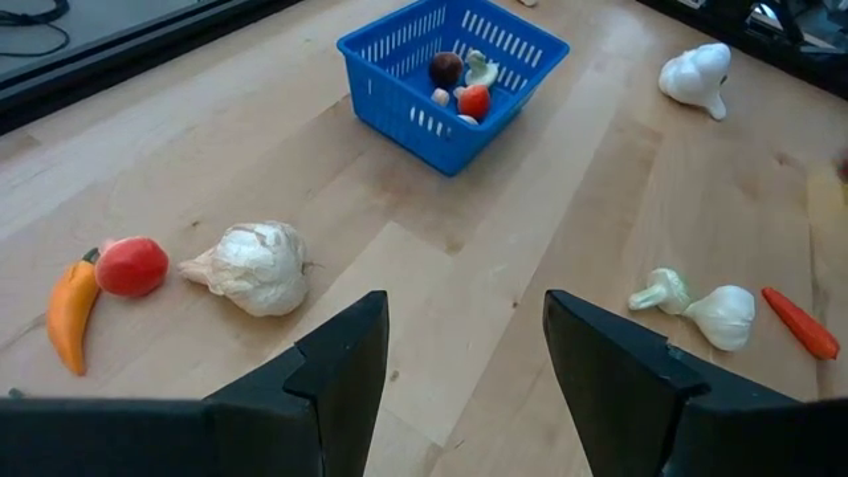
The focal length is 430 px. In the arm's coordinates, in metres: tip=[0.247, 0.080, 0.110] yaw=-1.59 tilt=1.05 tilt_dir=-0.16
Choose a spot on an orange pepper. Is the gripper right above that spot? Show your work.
Orange pepper: at (69, 312)
Where the gripper would land: (391, 438)
Gap right in the picture ≈ -0.148 m
Gap up in the picture ≈ 0.040 m
Picture right, in the arm's axes = (cos(yaw), sin(yaw)) = (cos(-1.59), sin(-1.59)) = (-0.019, -1.000)
Picture up, in the arm's axes = (-sin(yaw), cos(yaw)) = (1.000, -0.019)
Move = gap right × picture right + gap up × picture up = -0.148 × (-0.019, -1.000) + 0.040 × (1.000, -0.019) = (0.043, 0.147) m
New position = tip + move = (0.247, 0.080) + (0.043, 0.147) = (0.290, 0.227) m
Distance to move = √(0.043² + 0.147²) = 0.153 m
Lined up (within 0.02 m)? 0.153 ≥ 0.02, so no
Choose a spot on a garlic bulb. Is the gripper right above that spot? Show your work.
Garlic bulb: at (259, 265)
Where the gripper would land: (391, 438)
Gap right in the picture ≈ -0.068 m
Gap up in the picture ≈ 0.056 m
Picture right, in the arm's axes = (cos(yaw), sin(yaw)) = (cos(-1.59), sin(-1.59)) = (-0.019, -1.000)
Picture up, in the arm's axes = (-sin(yaw), cos(yaw)) = (1.000, -0.019)
Move = gap right × picture right + gap up × picture up = -0.068 × (-0.019, -1.000) + 0.056 × (1.000, -0.019) = (0.057, 0.067) m
New position = tip + move = (0.247, 0.080) + (0.057, 0.067) = (0.304, 0.147) m
Distance to move = √(0.057² + 0.067²) = 0.088 m
Lined up (within 0.02 m)? 0.088 ≥ 0.02, so no
